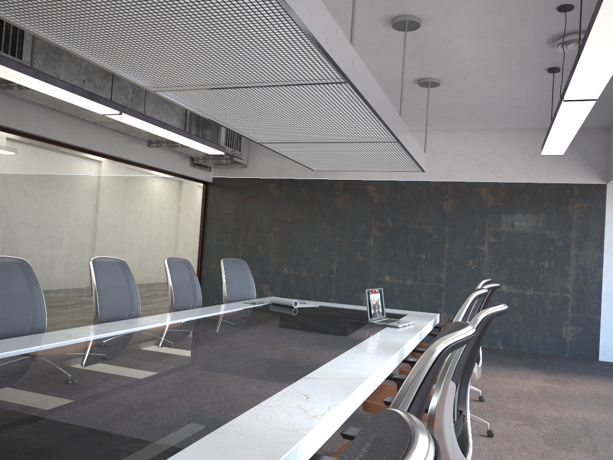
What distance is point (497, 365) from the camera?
6752 millimetres

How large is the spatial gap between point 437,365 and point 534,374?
592cm

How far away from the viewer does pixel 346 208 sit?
899cm

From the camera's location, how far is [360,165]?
6.03m

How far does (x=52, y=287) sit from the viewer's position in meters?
6.61

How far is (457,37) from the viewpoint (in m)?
4.87

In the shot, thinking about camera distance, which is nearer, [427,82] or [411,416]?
[411,416]

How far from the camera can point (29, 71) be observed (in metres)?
3.93

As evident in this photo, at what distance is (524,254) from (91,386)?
725 cm

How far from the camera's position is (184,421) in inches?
68.1

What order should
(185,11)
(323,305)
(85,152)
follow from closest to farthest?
1. (185,11)
2. (323,305)
3. (85,152)

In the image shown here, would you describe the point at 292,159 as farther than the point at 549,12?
Yes

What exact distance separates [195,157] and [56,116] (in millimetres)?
2495

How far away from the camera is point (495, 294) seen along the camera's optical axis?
8.11 m

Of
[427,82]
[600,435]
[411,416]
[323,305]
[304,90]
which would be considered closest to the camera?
[411,416]

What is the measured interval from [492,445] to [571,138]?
2.71 meters

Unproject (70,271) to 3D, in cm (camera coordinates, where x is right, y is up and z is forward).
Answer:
(-306, -53, 689)

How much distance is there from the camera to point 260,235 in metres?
9.50

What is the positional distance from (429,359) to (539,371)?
6163 mm

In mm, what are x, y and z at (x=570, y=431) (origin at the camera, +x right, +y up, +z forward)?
(2122, -1621, 4273)

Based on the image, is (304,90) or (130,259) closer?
(304,90)

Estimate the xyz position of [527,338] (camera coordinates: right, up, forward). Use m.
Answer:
(3.30, -1.62, 7.93)

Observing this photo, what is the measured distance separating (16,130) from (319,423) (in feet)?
18.4
